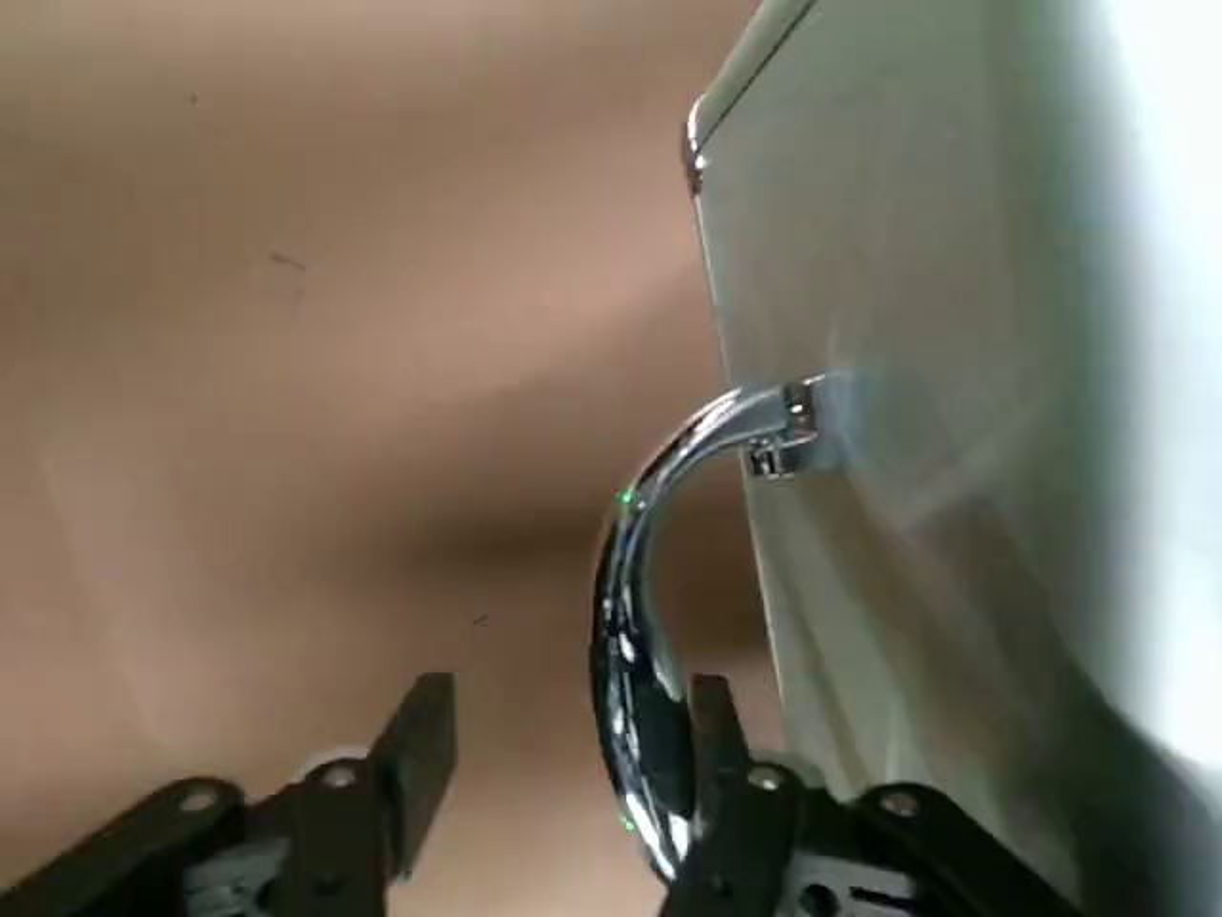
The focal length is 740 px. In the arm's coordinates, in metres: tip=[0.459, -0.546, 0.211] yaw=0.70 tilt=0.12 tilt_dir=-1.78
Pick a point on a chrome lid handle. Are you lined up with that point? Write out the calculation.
Chrome lid handle: at (640, 610)
Where the gripper would land: (579, 694)
Gap right in the image: about 0.013 m
Gap up in the image: about 0.020 m
Image right, in the arm's axes = (cos(yaw), sin(yaw)) = (cos(0.70), sin(0.70)) = (0.765, 0.644)
Image up, in the arm's axes = (-sin(yaw), cos(yaw)) = (-0.644, 0.765)
Move = gap right * image right + gap up * image up = 0.013 * (0.765, 0.644) + 0.020 * (-0.644, 0.765) = (-0.003, 0.024) m
Goal = tip + move = (0.459, -0.546) + (-0.003, 0.024) = (0.456, -0.522) m
Length of the move = sqrt((-0.003)^2 + 0.024^2) = 0.024 m
Lined up (within 0.02 m)? 0.024 >= 0.02, so no
